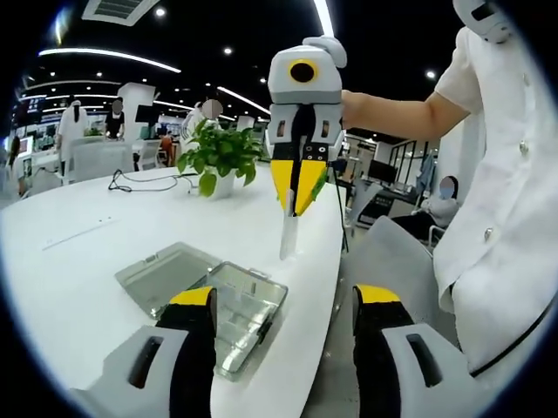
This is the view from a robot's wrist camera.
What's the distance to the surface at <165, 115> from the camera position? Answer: 4137 millimetres
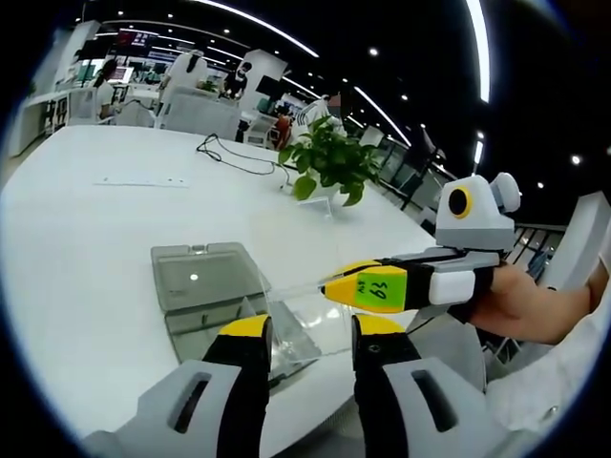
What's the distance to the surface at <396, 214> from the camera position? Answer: 1474 millimetres
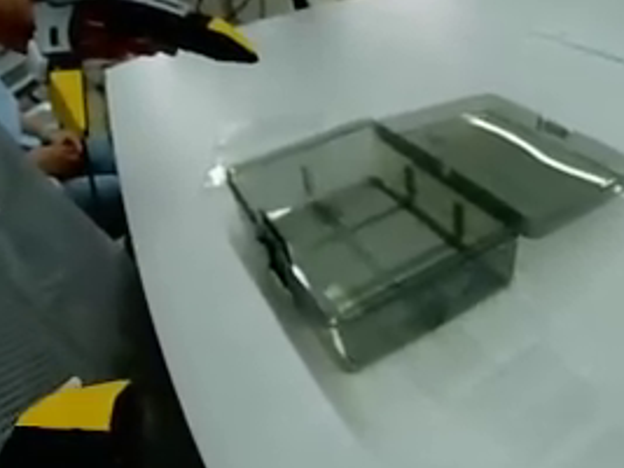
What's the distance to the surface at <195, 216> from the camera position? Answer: 384 millimetres
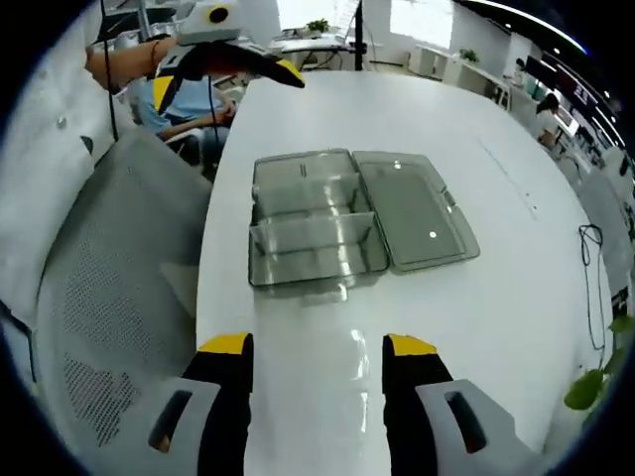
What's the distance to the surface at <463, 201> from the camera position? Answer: 257 millimetres
